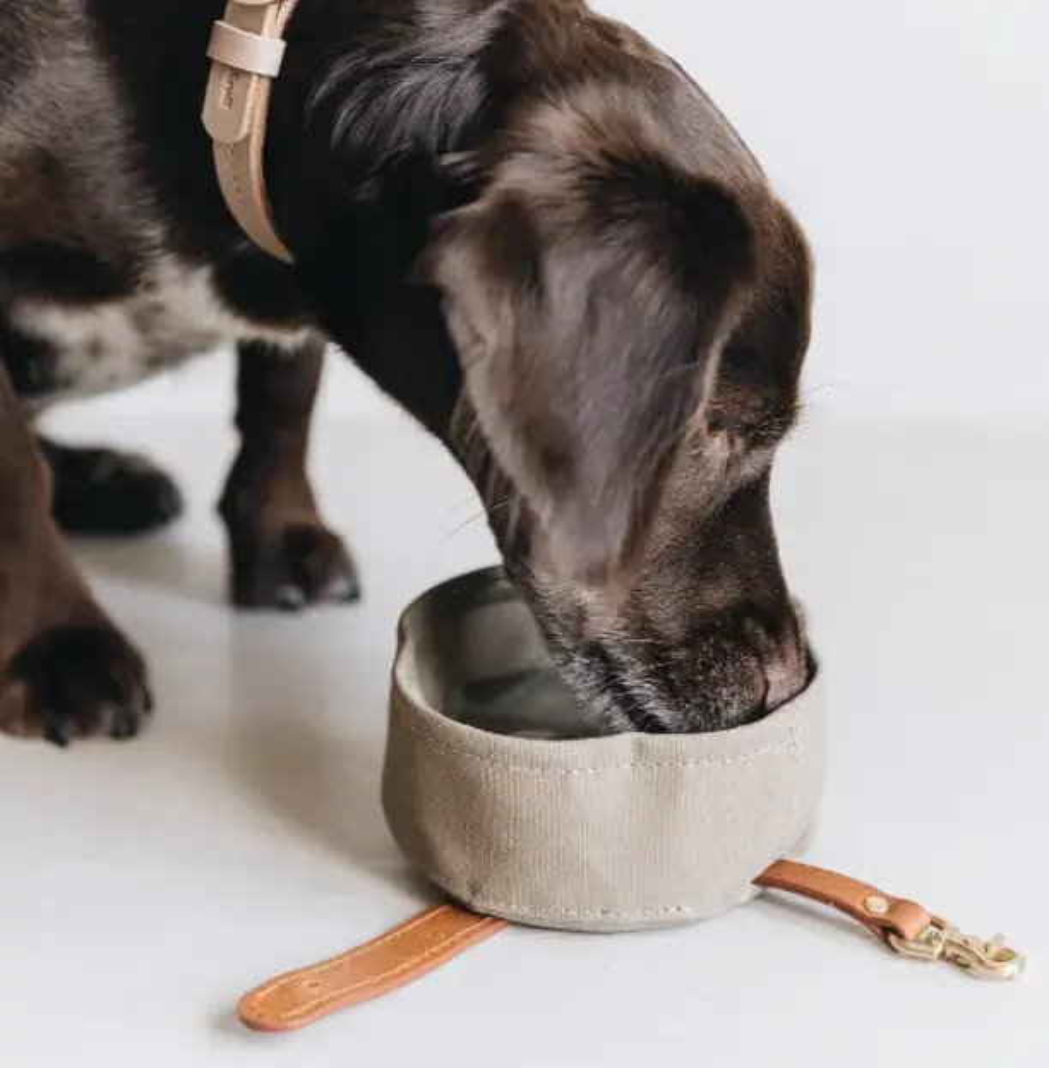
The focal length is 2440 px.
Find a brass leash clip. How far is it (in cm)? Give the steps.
Location: (962, 950)
Edges: (890, 935), (1024, 964)
Apparent size = √((1024 − 890)² + (964 − 935)²) = 137 px
Real size ≈ 5.0 cm
Distance = focal length × real size / apparent size = 2440 × 5.0 / 137 = 89.1 cm
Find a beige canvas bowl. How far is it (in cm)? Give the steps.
Location: (575, 782)
Edges: (393, 714), (787, 854)
Apparent size = √((787 − 393)² + (854 − 714)²) = 418 px
Real size ≈ 15.5 cm
Distance = focal length × real size / apparent size = 2440 × 15.5 / 418 = 90.5 cm
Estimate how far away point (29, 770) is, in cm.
103.0
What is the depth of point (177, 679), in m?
1.13
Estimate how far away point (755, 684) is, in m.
0.94
